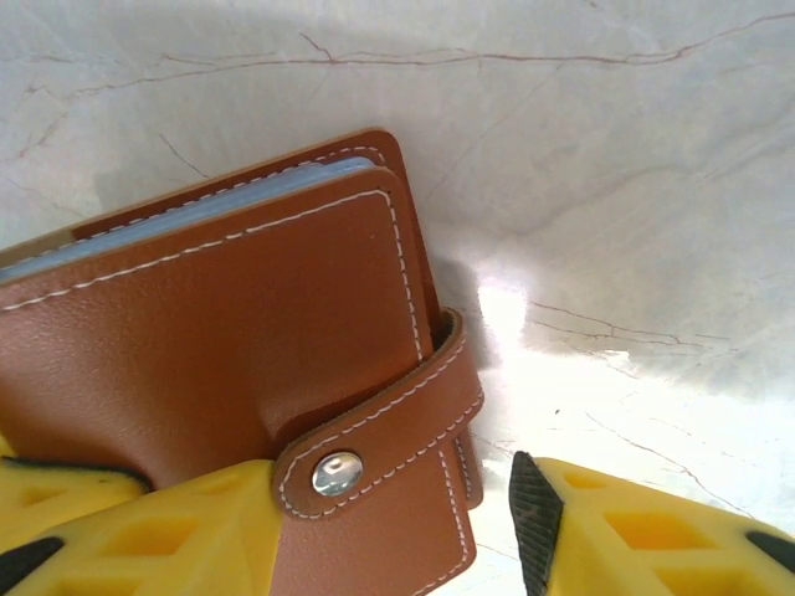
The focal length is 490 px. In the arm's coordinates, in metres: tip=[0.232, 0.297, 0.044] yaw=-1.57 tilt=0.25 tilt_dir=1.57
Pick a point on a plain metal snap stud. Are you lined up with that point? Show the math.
Plain metal snap stud: pixel (337, 472)
Where the gripper would land: (401, 476)
Error right in the picture: about -0.011 m
Error up in the picture: about 0.005 m
Picture right, in the arm's axes = (cos(yaw), sin(yaw)) = (cos(-1.57), sin(-1.57)) = (0.001, -1.000)
Picture up, in the arm's axes = (-sin(yaw), cos(yaw)) = (1.000, 0.001)
Move = error right * picture right + error up * picture up = -0.011 * (0.001, -1.000) + 0.005 * (1.000, 0.001) = (0.005, 0.011) m
Goal = tip + move = (0.232, 0.297) + (0.005, 0.011) = (0.237, 0.308) m
Distance to move = sqrt(0.005^2 + 0.011^2) = 0.012 m
Lined up (within 0.02 m)? 0.012 < 0.02, so yes
